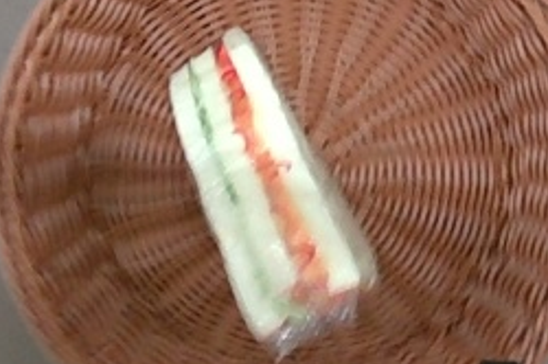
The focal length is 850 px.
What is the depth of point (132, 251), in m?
0.448
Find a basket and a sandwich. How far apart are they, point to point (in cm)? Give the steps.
Basket: at (454, 156), depth ≈ 43.8 cm
Sandwich: at (264, 191), depth ≈ 36.2 cm
Gap in the image plane ≈ 9.6 cm
Depth gap = 43.8 - 36.2 = 7.6 cm
Total distance = √(gap in the image plane² + depth gap²) = √(9.6² + 7.6²) = 12.2 cm
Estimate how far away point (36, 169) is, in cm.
41.7
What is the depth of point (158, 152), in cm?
44.2
